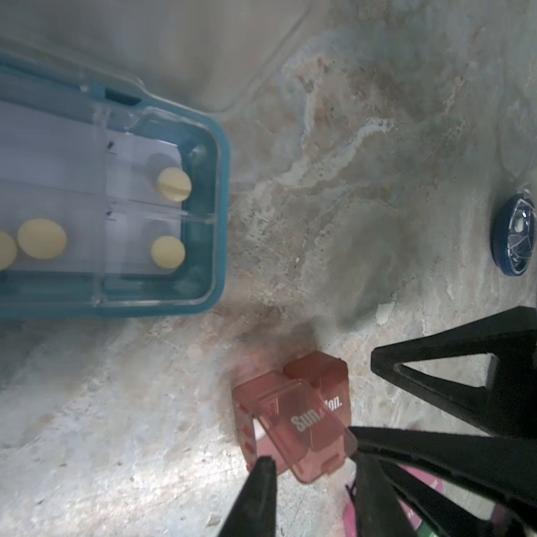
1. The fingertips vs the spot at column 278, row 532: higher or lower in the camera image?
higher
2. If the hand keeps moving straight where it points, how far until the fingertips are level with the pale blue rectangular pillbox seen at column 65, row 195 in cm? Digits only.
4.0
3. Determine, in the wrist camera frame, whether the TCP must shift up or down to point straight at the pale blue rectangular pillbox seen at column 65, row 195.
up
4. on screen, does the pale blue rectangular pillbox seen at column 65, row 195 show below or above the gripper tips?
above
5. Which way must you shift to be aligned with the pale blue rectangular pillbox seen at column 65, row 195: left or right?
left
